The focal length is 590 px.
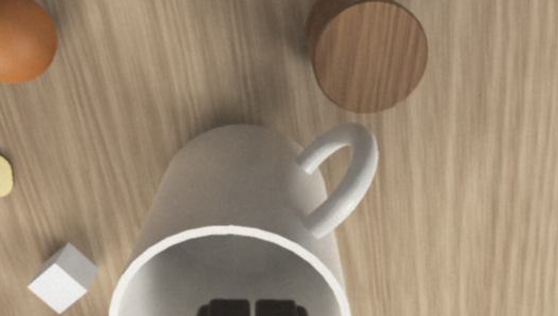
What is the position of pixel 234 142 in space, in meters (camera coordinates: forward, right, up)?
(0.274, -0.021, 0.007)

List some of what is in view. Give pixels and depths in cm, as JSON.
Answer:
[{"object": "block", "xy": [63, 278], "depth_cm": 30.5}, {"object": "ball", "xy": [8, 37], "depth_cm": 24.4}, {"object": "mug", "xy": [245, 201], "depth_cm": 21.6}, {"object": "cylinder", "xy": [365, 49], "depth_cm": 22.4}]

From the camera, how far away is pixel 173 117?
29.7cm

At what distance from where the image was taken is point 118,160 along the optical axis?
0.30 m

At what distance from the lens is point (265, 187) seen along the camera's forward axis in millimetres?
231

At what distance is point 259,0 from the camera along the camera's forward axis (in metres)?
0.28

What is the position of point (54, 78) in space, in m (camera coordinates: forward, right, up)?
(0.289, -0.111, 0.039)

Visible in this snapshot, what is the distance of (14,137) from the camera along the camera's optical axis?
0.30m

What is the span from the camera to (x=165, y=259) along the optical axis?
0.958 ft

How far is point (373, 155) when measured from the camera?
0.732 feet

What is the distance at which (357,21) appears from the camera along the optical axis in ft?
0.72
